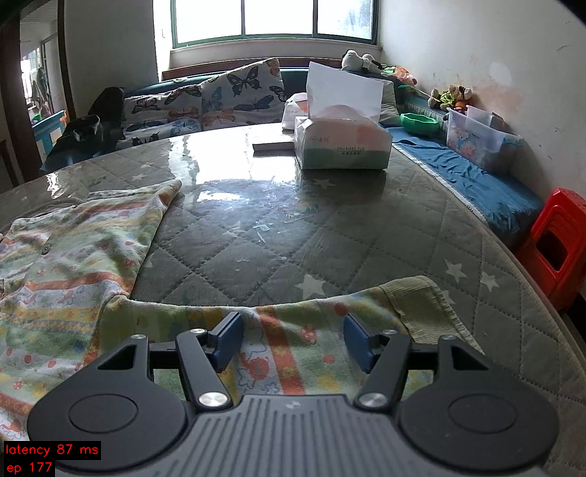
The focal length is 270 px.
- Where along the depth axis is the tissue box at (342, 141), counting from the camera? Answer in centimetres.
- 32.3 cm
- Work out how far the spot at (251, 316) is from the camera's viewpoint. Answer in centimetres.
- 16.7 cm
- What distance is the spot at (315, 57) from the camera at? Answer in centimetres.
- 213.9 cm
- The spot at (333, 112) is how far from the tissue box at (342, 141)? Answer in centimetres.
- 5.3 cm
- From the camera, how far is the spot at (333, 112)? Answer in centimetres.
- 33.6 cm
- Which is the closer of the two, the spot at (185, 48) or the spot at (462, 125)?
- The spot at (462, 125)
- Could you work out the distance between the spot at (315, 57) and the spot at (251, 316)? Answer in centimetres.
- 278.7 cm
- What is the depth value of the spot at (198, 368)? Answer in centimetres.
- 7.0 cm
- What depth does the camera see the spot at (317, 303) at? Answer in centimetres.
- 17.8 cm
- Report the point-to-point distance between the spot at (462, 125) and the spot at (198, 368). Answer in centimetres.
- 172.7 cm
